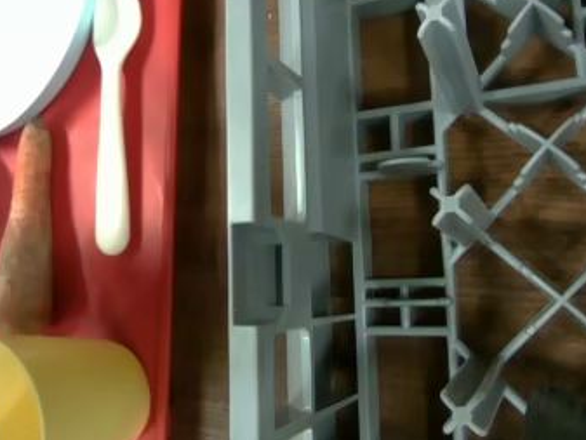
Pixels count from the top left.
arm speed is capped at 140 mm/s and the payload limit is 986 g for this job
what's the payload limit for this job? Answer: 986 g
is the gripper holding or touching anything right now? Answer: no, it doesn't appear to be holding or touching anything.
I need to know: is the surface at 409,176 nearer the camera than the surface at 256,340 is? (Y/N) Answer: N
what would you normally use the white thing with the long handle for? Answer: scooping or stirring food
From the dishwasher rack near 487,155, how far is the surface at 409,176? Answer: 3.2 cm
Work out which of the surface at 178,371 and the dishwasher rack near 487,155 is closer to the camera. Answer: The dishwasher rack near 487,155
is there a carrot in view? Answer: yes, there is
